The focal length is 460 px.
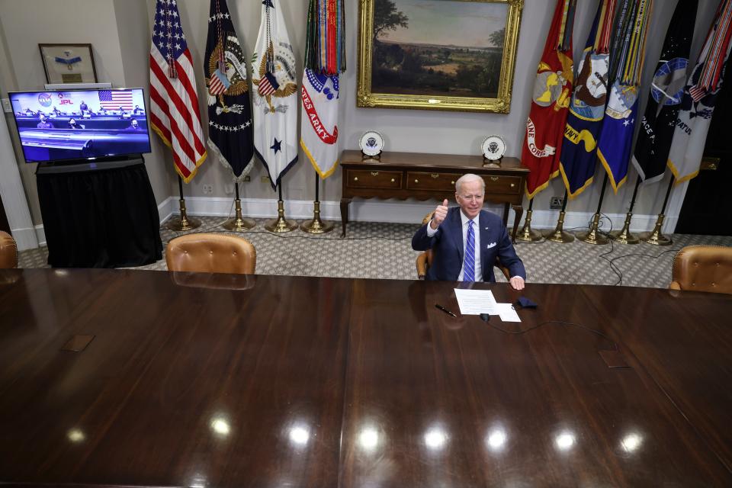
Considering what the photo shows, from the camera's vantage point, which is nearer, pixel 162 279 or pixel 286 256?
pixel 162 279

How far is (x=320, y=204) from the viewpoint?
215 inches

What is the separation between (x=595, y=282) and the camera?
4211mm

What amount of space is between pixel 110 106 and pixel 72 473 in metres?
3.48

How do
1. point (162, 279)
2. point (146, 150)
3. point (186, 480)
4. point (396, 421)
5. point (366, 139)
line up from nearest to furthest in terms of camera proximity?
1. point (186, 480)
2. point (396, 421)
3. point (162, 279)
4. point (146, 150)
5. point (366, 139)

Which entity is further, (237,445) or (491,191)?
(491,191)

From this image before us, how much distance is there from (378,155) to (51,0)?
322 centimetres

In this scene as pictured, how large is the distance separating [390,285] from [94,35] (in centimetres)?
384

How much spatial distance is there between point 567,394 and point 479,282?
0.86m

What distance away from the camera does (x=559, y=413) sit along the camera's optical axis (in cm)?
144

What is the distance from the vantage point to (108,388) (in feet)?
4.85

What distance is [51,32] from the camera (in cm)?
409

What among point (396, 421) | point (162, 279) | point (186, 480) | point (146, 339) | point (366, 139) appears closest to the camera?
point (186, 480)

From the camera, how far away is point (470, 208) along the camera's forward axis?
2.57m

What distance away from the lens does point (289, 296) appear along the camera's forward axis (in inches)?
81.8

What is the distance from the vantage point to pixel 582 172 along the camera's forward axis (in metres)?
4.93

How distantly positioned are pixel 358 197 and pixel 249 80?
67.3 inches

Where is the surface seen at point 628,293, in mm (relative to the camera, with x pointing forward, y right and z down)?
(2260, 1291, 242)

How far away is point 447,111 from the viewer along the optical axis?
5008mm

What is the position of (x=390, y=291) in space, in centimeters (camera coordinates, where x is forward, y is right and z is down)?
(216, 11, 22)

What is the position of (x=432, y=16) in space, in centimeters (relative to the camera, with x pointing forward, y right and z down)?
(466, 68, -230)

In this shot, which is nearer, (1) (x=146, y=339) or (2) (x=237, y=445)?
(2) (x=237, y=445)

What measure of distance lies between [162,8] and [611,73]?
4.41 meters
